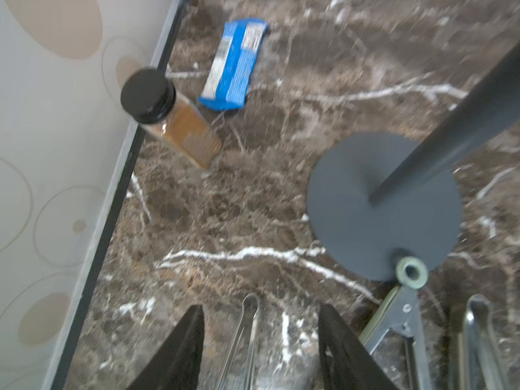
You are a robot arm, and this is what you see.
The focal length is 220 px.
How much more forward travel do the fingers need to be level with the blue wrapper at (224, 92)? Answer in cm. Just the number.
23.5
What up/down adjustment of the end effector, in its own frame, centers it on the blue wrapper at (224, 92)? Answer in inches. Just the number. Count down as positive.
-2.6
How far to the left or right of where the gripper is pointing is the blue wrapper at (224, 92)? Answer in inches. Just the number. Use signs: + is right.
-1.7
